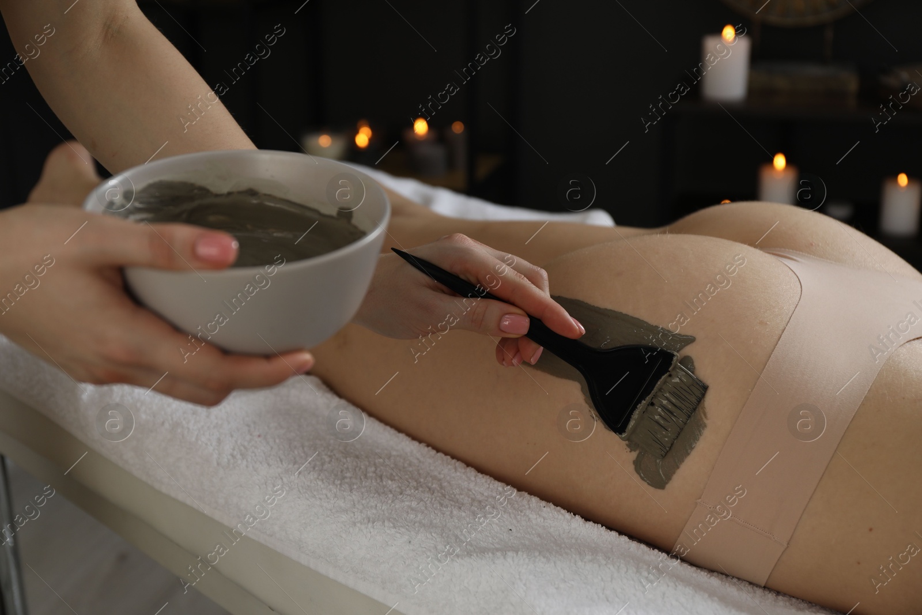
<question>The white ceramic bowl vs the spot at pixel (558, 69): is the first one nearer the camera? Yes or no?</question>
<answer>yes</answer>
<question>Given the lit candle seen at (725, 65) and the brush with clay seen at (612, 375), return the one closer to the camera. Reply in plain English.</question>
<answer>From the camera's viewpoint, the closer of the lit candle seen at (725, 65) and the brush with clay seen at (612, 375) is the brush with clay.</answer>
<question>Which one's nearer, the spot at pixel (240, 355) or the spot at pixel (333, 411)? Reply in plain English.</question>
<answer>Looking at the spot at pixel (240, 355) and the spot at pixel (333, 411), what sits nearer the lens is the spot at pixel (240, 355).</answer>
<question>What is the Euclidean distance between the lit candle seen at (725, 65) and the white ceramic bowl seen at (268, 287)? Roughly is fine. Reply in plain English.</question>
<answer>As the crow flies, the lit candle seen at (725, 65) to the white ceramic bowl seen at (268, 287) is 1174 mm.</answer>
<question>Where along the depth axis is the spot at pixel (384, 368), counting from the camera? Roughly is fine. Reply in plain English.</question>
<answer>The range from the camera to the spot at pixel (384, 368) is 767 mm.</answer>
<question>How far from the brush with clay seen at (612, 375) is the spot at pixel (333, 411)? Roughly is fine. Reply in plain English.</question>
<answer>The real-world distance between the spot at pixel (333, 411) and the brush with clay seen at (612, 375) is approximately 224 mm.</answer>
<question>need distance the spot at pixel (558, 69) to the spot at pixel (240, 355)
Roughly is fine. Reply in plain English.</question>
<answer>Between the spot at pixel (558, 69) and the spot at pixel (240, 355), the distance is 1401 mm.</answer>
